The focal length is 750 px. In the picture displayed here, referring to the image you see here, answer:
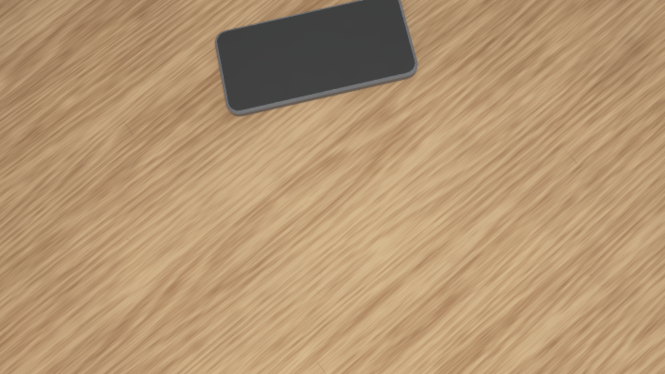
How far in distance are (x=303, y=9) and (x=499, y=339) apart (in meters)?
0.275

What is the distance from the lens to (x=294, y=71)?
540 mm

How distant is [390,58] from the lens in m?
0.538

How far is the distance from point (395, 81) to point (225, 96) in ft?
0.403

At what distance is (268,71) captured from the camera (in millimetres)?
542

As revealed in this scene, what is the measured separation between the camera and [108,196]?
53.3 centimetres

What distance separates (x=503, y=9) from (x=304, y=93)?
0.523ft

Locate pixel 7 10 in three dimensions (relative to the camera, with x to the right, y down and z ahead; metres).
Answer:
(-0.252, -0.137, 0.580)

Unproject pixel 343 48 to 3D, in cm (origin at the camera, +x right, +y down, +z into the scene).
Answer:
(0.8, -10.0, 54.2)

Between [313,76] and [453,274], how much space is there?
170mm

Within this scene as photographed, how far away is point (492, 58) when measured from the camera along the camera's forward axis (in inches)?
21.31

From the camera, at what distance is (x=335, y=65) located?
539 mm

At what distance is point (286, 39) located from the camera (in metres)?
0.548

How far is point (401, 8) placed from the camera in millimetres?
548

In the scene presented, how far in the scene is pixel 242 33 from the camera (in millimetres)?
551

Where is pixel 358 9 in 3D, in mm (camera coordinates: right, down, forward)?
(19, -130, 550)

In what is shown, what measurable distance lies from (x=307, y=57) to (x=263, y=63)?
3.2 centimetres
